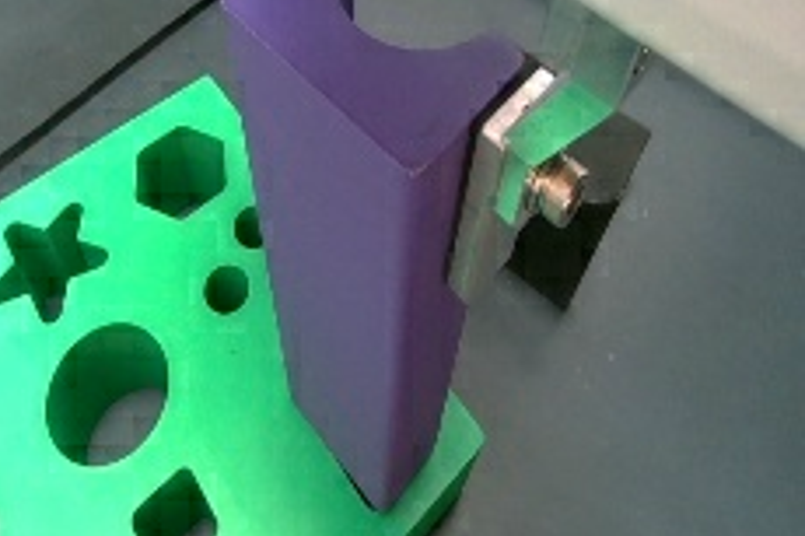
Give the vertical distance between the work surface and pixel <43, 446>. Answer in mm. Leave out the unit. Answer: 49
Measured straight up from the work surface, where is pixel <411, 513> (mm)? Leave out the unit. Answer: 49
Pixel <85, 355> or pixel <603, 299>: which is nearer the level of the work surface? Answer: pixel <603, 299>
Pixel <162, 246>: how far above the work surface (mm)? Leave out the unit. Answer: 49
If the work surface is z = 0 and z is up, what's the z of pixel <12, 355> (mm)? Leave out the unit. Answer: 49
